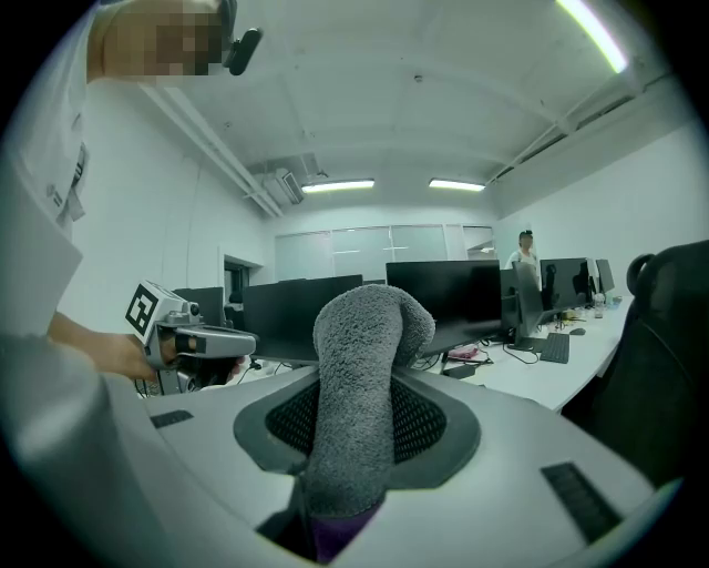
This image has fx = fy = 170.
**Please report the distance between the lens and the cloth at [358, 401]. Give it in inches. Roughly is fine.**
The cloth at [358, 401] sits about 3 in away.

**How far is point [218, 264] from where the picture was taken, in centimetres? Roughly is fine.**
It's about 192 cm away.

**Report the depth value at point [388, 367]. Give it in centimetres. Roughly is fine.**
I'd estimate 8 cm.

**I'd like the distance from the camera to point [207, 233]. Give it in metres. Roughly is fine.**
About 1.71 m.

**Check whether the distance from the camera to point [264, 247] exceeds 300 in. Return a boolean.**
False

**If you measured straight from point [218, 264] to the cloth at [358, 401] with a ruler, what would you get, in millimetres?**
Roughly 2674 mm in a straight line.

